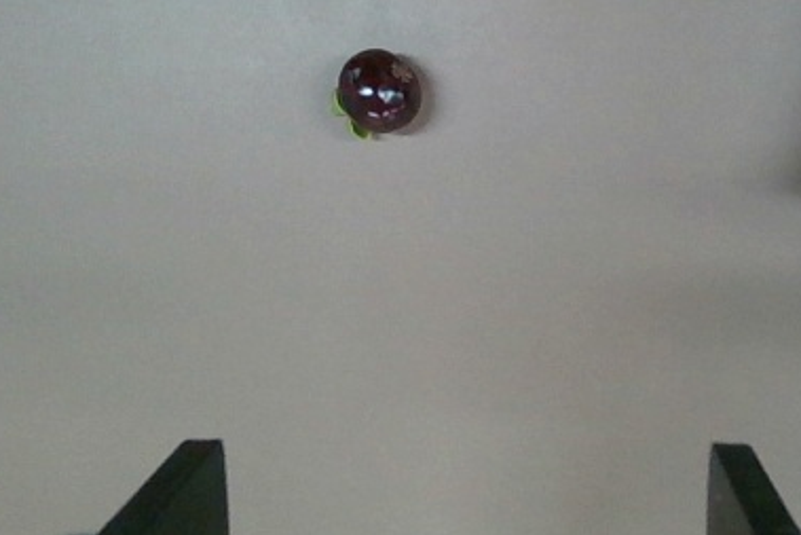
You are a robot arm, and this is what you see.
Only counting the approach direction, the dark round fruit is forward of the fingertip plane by 42.2 centimetres.
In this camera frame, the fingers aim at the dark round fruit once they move up.
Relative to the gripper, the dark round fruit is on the left.
